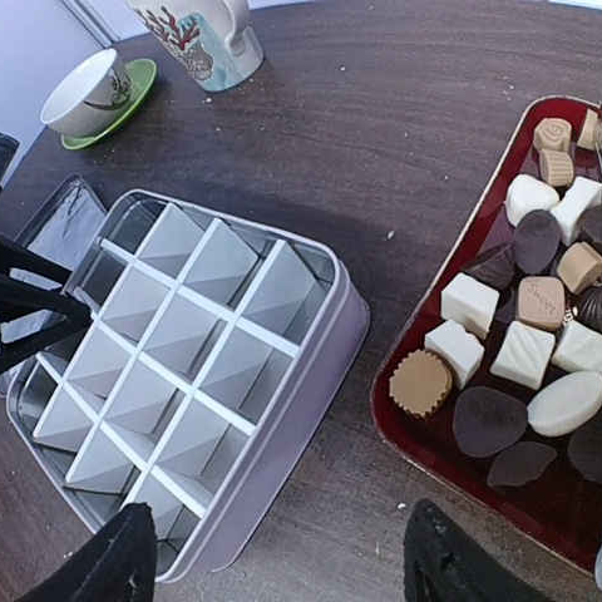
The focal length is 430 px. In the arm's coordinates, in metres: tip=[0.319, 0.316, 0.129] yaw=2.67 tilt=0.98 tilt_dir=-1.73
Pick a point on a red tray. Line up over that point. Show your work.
Red tray: pixel (558, 508)
Spot straight below the gripper: (377, 513)
Offset right in the image: about 0.088 m
Offset up in the image: about -0.011 m
Image right, in the arm's axes = (cos(yaw), sin(yaw)) = (cos(2.67), sin(2.67)) = (-0.891, 0.454)
Image up, in the arm's axes = (-sin(yaw), cos(yaw)) = (-0.454, -0.891)
Move = offset right * image right + offset up * image up = 0.088 * (-0.891, 0.454) + (-0.011) * (-0.454, -0.891) = (-0.073, 0.050) m
Target = tip + move = (0.319, 0.316) + (-0.073, 0.050) = (0.246, 0.366) m
Distance to move = sqrt((-0.073)^2 + 0.050^2) = 0.088 m
Already lined up (within 0.02 m)? 0.088 >= 0.02, so no
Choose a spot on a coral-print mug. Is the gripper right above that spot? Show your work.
Coral-print mug: pixel (207, 34)
Spot straight below the gripper: (377, 513)
Offset right in the image: about -0.078 m
Offset up in the image: about 0.362 m
Image right, in the arm's axes = (cos(yaw), sin(yaw)) = (cos(2.67), sin(2.67)) = (-0.891, 0.454)
Image up, in the arm's axes = (-sin(yaw), cos(yaw)) = (-0.454, -0.891)
Move = offset right * image right + offset up * image up = -0.078 * (-0.891, 0.454) + 0.362 * (-0.454, -0.891) = (-0.095, -0.358) m
Target = tip + move = (0.319, 0.316) + (-0.095, -0.358) = (0.224, -0.042) m
Distance to move = sqrt((-0.095)^2 + (-0.358)^2) = 0.370 m
Lined up (within 0.02 m)? 0.370 >= 0.02, so no
